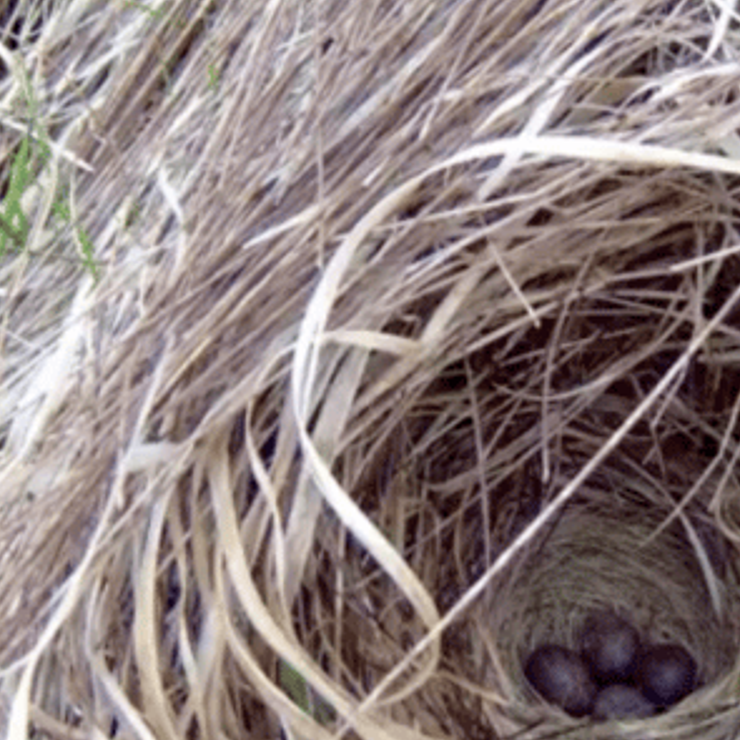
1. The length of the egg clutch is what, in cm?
approx. 4 cm
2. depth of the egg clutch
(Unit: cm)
approx. 71 cm
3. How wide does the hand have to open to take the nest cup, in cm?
approx. 6 cm
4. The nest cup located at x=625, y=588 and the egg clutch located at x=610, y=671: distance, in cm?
approx. 2 cm
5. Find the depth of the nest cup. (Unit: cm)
approx. 70 cm
